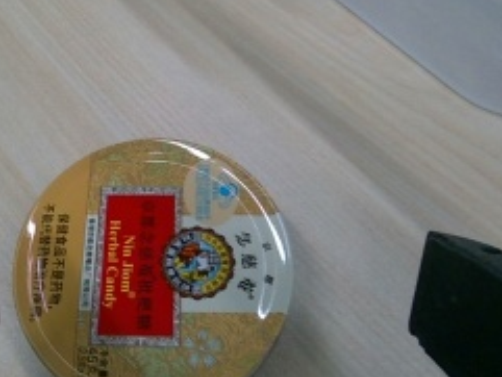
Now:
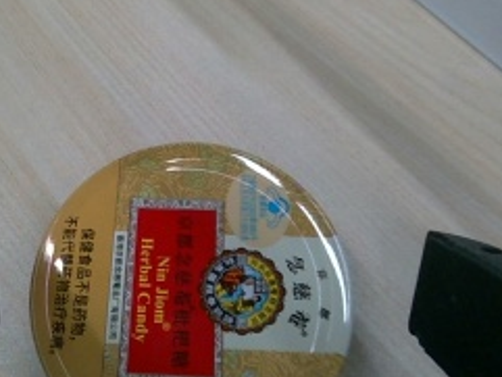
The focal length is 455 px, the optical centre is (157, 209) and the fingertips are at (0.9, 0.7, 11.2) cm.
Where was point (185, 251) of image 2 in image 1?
[148, 230]
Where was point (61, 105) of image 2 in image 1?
[42, 113]
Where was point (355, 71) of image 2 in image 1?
[303, 78]
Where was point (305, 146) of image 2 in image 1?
[260, 144]
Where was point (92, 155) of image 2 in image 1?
[69, 155]
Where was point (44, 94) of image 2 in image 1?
[27, 104]
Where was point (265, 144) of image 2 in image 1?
[224, 143]
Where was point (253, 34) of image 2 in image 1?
[213, 47]
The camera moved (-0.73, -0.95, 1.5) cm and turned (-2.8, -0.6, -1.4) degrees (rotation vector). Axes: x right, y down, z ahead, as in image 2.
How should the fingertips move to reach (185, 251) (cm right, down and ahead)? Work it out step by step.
In image 1: (148, 230)
Lens distortion: small
Without the rotation = (148, 230) rotated by (2.8, 0.6, 1.4) degrees = (153, 208)
Shift in y = 208 − 251 = -43 px
Pixels from centre = 208 − 209 = -1 px
Depth = (focal length × move down − pixels from centre × move ahead) ÷ shift = (455 × (-0.95) − (-1) × 1.5) ÷ (-43) = (-432.25 − (-1.5)) ÷ (-43) = -430.75 ÷ (-43) = 10.0 cm
Right of the camera = (x − centre x) × depth ÷ focal length = (185 − 157) × 10.0 ÷ 455 = 0.6 cm
Down from the camera = (y − centre y) × depth ÷ focal length = (251 − 209) × 10.0 ÷ 455 = 0.9 cm
From the fingertips = (right, down, depth) − fingertips = (0.6, 0.9, 10.0) − (0.9, 0.7, 11.2) = (-0.3, 0.2, -1.2) cm
Is that point where the fingertips would close? yes
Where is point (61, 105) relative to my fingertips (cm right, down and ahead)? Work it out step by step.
In image 1: (42, 113)
Lens distortion: small
Without the rotation = (42, 113) rotated by (2.8, 0.6, 1.4) degrees = (48, 87)
Shift in y = 87 − 105 = -18 px
Pixels from centre = 87 − 209 = -122 px
Depth = (focal length × move down − pixels from centre × move ahead) ÷ shift = (455 × (-0.95) − (-122) × 1.5) ÷ (-18) = (-432.25 − (-183)) ÷ (-18) = -249.25 ÷ (-18) = 13.8 cm
Right of the camera = (x − centre x) × depth ÷ focal length = (61 − 157) × 13.8 ÷ 455 = -2.9 cm
Down from the camera = (y − centre y) × depth ÷ focal length = (105 − 209) × 13.8 ÷ 455 = -3.2 cm
From the fingertips = (right, down, depth) − fingertips = (-2.9, -3.2, 13.8) − (0.9, 0.7, 11.2) = (-3.8, -3.9, 2.6) cm
Is that point where the fingertips would close? no
